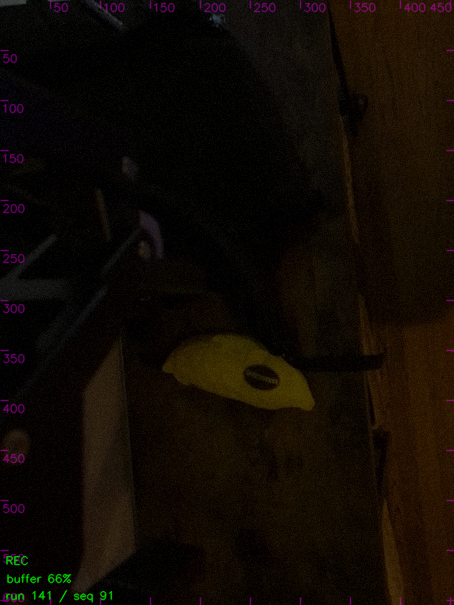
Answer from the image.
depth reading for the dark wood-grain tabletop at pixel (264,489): 24 in.
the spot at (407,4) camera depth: 54 in.
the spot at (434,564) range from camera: 49 in.
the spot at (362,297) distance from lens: 53 in.
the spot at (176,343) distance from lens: 26 in.
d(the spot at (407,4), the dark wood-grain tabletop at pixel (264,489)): 55 in.
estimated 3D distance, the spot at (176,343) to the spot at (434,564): 43 in.
